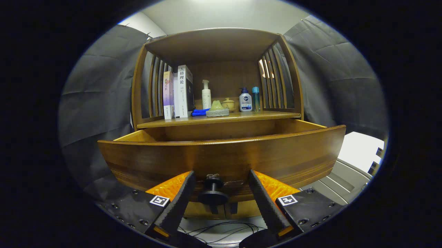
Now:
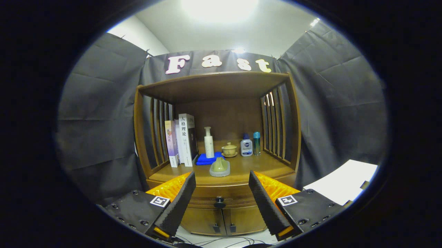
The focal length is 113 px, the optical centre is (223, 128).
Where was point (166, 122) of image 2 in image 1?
[165, 73]
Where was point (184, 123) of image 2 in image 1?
[183, 73]
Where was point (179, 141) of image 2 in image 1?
[175, 91]
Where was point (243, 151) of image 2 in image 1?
[242, 105]
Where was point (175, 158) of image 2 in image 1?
[169, 109]
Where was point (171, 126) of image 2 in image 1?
[170, 77]
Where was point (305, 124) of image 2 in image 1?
[304, 96]
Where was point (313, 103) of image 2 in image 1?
[311, 77]
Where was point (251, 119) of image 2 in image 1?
[249, 79]
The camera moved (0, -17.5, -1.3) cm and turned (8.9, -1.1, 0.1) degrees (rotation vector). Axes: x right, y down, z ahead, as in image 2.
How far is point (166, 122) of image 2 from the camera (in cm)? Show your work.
Match in image 1: (165, 73)
Lens distortion: too large to triangulate
Depth by eye ≈ 43.6 cm
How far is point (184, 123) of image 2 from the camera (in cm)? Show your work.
Match in image 1: (183, 73)
Lens distortion: too large to triangulate
Depth by eye ≈ 45.7 cm
